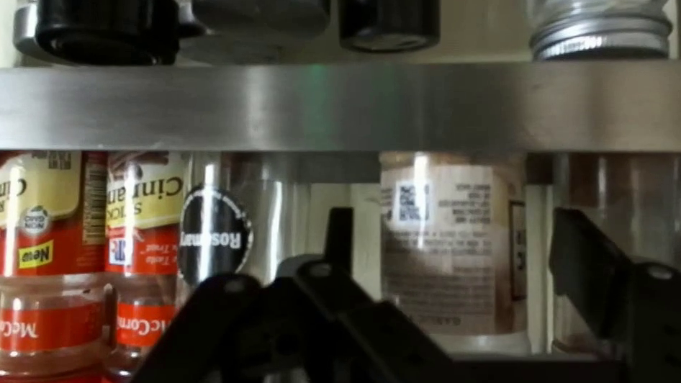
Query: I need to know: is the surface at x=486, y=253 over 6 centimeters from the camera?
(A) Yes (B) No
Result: (A)
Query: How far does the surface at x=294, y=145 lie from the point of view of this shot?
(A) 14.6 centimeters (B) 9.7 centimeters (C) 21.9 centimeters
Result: (A)
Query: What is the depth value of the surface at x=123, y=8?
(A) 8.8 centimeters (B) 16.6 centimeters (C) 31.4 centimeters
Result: (B)
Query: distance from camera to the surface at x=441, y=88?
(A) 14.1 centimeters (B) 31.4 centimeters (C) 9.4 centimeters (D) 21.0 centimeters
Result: (A)
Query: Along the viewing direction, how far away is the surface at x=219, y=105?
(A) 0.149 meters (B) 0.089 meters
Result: (A)
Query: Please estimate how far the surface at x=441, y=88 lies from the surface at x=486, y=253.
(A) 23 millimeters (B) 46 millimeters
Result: (B)
